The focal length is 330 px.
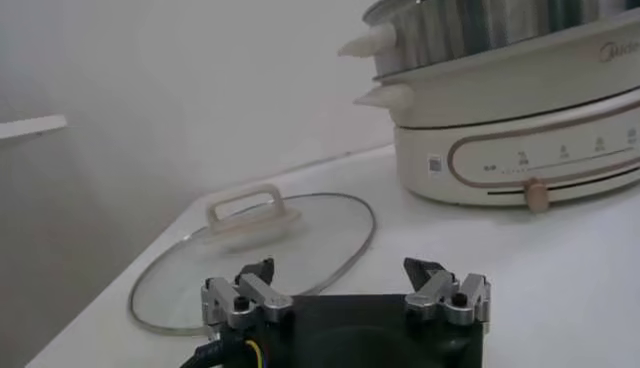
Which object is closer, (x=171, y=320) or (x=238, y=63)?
(x=171, y=320)

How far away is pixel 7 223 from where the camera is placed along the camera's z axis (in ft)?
2.484

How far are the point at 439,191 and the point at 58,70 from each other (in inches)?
30.42

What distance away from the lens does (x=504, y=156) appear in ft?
0.955

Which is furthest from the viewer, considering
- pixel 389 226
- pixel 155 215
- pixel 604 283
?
pixel 155 215

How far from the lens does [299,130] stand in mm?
709

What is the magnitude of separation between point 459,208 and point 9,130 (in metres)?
0.537

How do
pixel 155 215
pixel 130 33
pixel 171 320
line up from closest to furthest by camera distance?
pixel 171 320
pixel 130 33
pixel 155 215

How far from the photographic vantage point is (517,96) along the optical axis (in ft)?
0.891

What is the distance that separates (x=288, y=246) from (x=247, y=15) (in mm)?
496

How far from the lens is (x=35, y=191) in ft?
2.416

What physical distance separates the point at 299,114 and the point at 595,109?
1.714ft

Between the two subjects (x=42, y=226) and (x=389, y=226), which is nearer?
(x=389, y=226)

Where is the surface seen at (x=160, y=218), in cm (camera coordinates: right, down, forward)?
(-37.9, 7.3, 76.2)

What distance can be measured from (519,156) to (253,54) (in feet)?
1.792

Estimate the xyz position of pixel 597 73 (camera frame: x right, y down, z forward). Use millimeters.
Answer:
(215, -89, 254)

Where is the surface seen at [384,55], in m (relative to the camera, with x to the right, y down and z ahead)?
(0.065, -0.140, 0.349)

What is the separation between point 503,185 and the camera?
0.301 meters

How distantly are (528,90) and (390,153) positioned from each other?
374 mm

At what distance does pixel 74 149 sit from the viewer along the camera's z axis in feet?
2.333

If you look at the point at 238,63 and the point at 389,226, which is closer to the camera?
the point at 389,226

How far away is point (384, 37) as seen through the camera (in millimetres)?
323

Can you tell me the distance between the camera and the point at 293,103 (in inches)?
27.27
